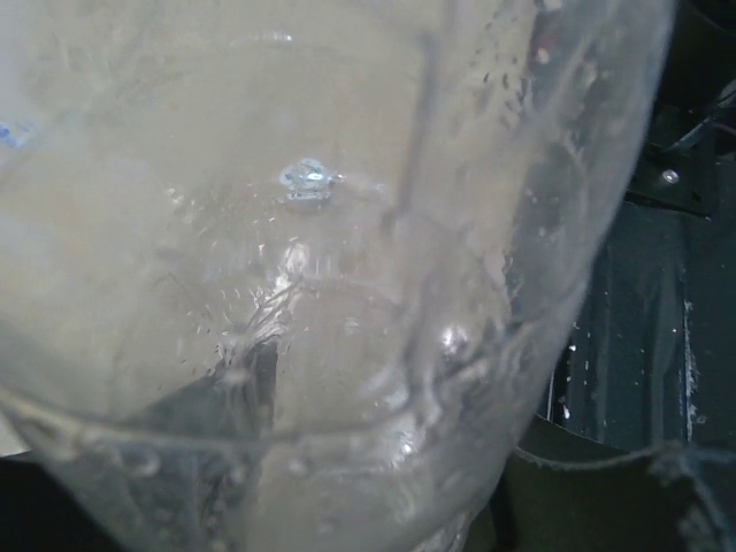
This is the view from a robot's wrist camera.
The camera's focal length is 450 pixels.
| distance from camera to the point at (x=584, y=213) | 264 mm |
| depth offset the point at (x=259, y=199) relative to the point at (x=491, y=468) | 177 mm |
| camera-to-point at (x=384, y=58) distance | 287 mm |
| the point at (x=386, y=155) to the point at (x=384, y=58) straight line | 76 mm |
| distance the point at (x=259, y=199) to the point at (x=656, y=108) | 255 mm |
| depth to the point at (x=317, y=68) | 283 mm |
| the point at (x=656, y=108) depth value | 284 mm |
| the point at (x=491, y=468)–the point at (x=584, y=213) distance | 233 mm |
